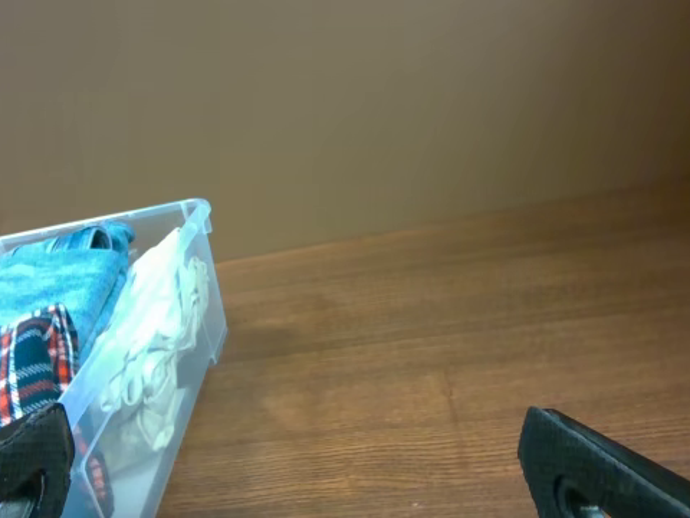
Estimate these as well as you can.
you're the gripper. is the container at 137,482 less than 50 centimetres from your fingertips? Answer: yes
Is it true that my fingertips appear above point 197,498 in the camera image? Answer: yes
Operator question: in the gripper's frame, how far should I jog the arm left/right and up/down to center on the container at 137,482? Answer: left by 10.6 centimetres, down by 17.4 centimetres
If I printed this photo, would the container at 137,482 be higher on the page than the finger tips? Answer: no
